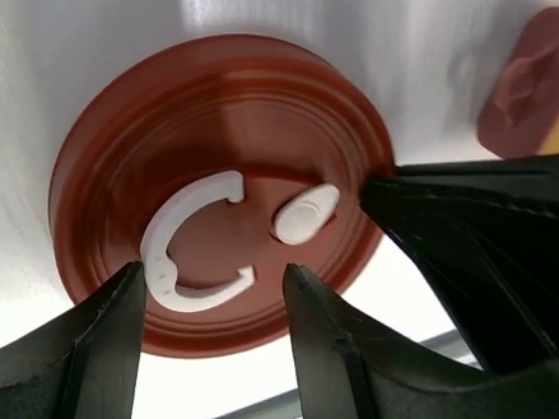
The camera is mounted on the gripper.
The gripper tips — how far from the lid near (196,150) in cm?
about 3.9 centimeters
